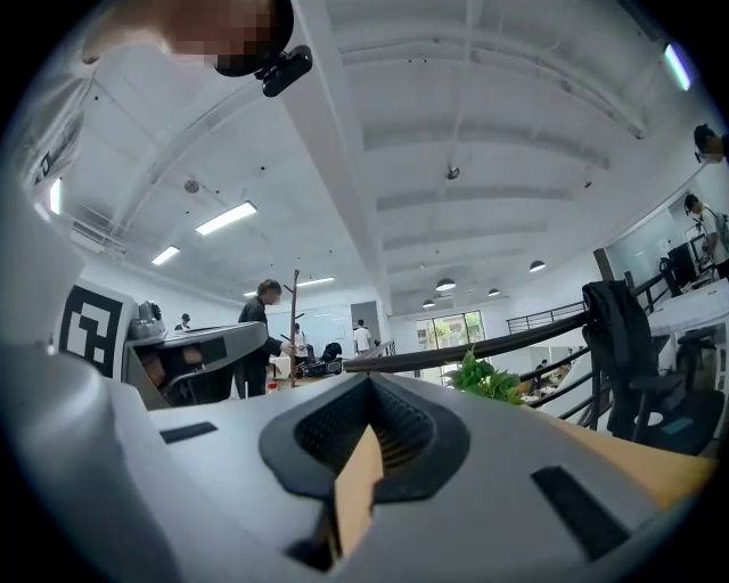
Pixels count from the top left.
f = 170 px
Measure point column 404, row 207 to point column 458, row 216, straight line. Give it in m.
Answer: Roughly 1.465 meters
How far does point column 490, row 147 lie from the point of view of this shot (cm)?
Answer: Roughly 196.3 centimeters
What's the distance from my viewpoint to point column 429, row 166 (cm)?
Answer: Roughly 244.3 centimeters
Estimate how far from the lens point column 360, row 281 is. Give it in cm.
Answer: Roughly 571.3 centimeters
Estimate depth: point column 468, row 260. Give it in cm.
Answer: Roughly 540.9 centimeters
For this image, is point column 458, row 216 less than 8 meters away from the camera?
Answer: Yes
